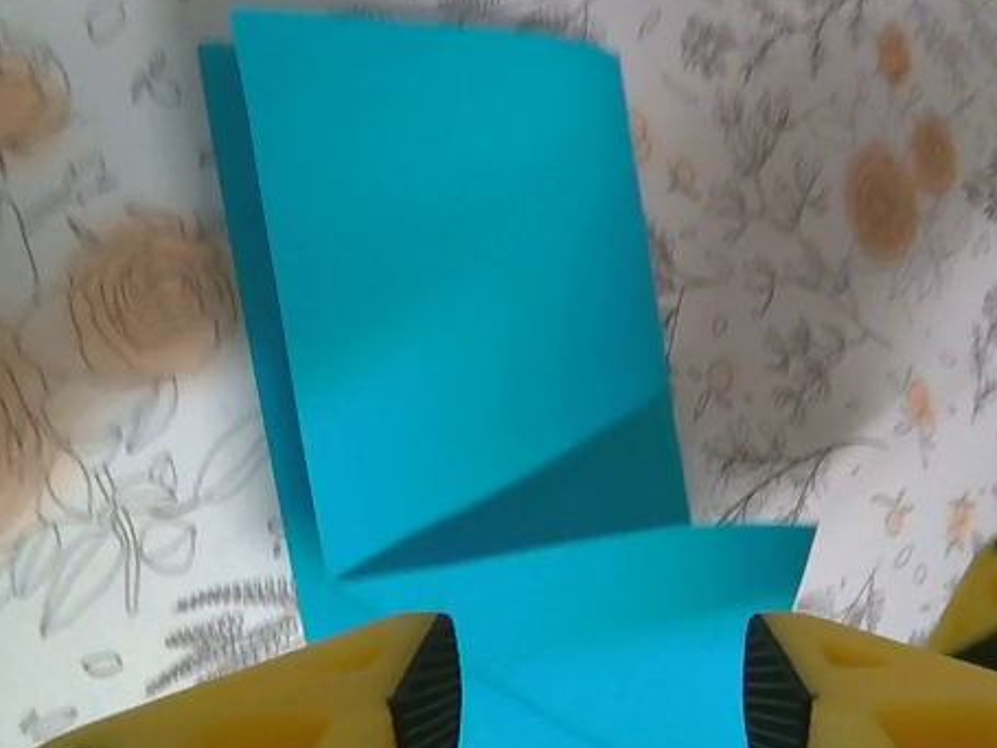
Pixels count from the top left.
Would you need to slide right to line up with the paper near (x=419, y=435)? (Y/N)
N
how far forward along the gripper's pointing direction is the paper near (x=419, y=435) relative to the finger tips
7.3 centimeters in the pointing direction.
